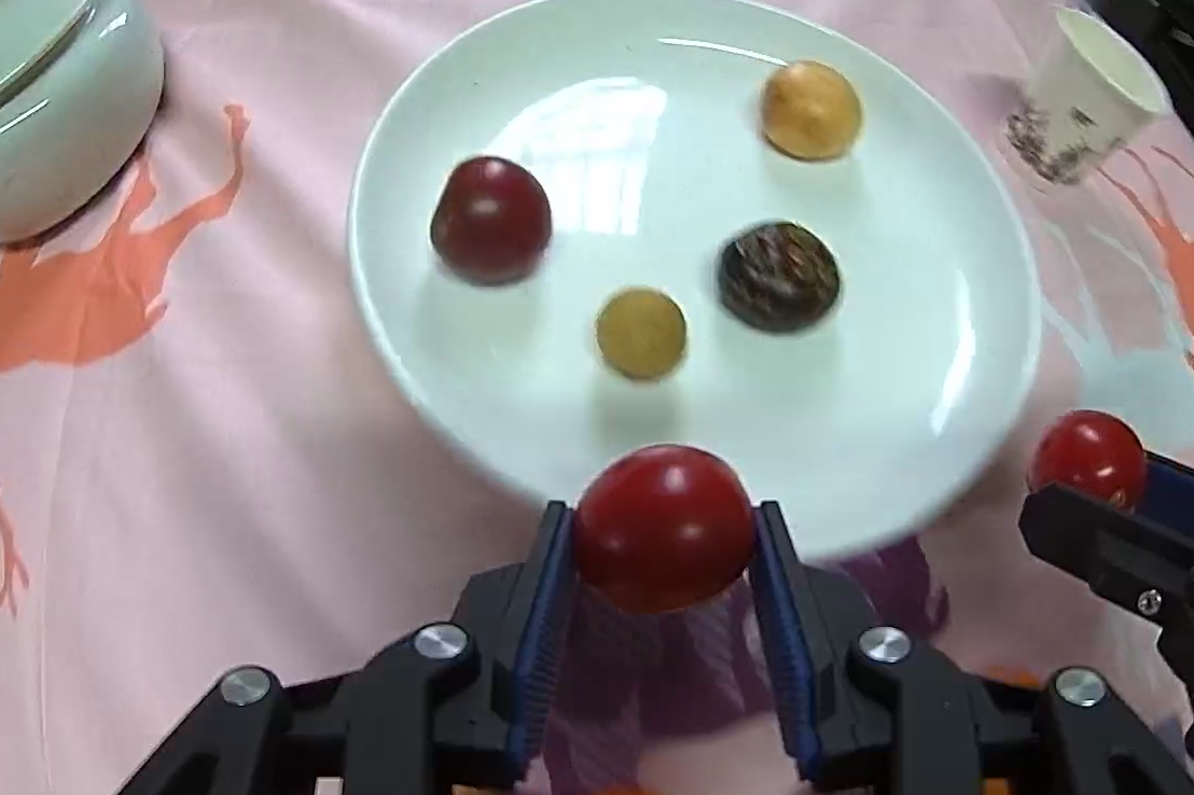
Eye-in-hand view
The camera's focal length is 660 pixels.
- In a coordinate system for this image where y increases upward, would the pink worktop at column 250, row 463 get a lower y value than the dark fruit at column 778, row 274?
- yes
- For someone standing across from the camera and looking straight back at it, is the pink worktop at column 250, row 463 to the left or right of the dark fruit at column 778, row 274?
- right
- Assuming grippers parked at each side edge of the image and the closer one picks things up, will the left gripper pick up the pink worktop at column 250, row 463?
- yes
